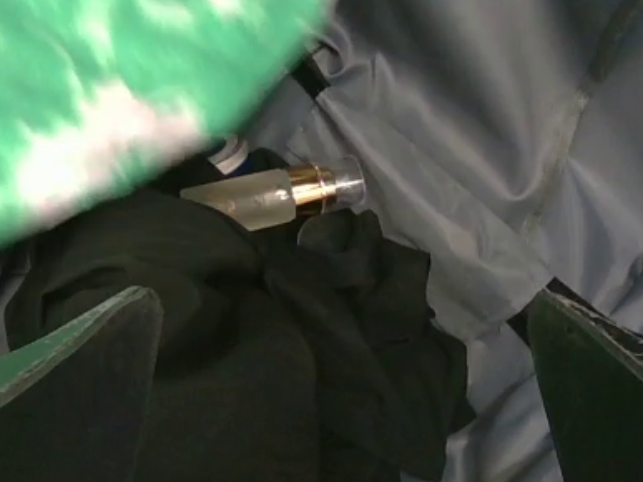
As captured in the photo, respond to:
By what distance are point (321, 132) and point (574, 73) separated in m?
0.185

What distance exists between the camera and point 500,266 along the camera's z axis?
17.45 inches

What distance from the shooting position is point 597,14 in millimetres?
408

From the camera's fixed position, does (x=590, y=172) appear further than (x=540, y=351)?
Yes

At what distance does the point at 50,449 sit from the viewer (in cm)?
9.8

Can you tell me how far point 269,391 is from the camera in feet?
1.047

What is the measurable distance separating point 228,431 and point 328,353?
116 millimetres

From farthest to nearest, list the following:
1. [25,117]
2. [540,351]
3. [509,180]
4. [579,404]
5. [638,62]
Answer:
1. [509,180]
2. [638,62]
3. [25,117]
4. [540,351]
5. [579,404]

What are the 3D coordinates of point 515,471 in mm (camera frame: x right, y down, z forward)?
(136, 161, 452)

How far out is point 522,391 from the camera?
467mm

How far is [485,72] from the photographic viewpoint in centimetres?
45.4

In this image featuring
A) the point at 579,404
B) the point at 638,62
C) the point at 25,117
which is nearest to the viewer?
the point at 579,404

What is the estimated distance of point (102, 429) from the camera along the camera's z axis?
117 millimetres

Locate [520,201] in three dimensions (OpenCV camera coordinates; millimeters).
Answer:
(148, -29, 475)

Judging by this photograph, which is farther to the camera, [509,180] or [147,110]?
[509,180]

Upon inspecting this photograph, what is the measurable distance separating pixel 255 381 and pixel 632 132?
0.325 metres

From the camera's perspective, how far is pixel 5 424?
0.281 ft

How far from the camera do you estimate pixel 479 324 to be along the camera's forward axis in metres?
0.464

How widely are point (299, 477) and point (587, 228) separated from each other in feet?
0.951

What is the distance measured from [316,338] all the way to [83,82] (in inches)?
7.80

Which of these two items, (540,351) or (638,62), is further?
(638,62)

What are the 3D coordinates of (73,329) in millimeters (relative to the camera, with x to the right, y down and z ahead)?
(-45, 16, 120)

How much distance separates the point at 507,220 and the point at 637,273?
0.336 feet
